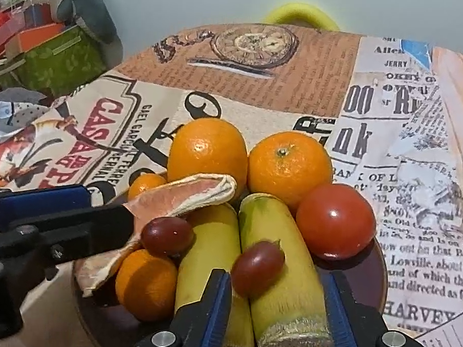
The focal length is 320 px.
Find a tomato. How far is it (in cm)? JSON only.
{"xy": [334, 218], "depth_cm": 18.3}
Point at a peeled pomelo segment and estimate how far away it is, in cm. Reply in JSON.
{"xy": [197, 191], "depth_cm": 17.1}
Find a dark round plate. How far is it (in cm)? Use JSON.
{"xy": [109, 325], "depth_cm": 14.0}
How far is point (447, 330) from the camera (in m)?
0.155
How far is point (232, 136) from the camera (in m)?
0.205
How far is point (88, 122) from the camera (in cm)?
32.8
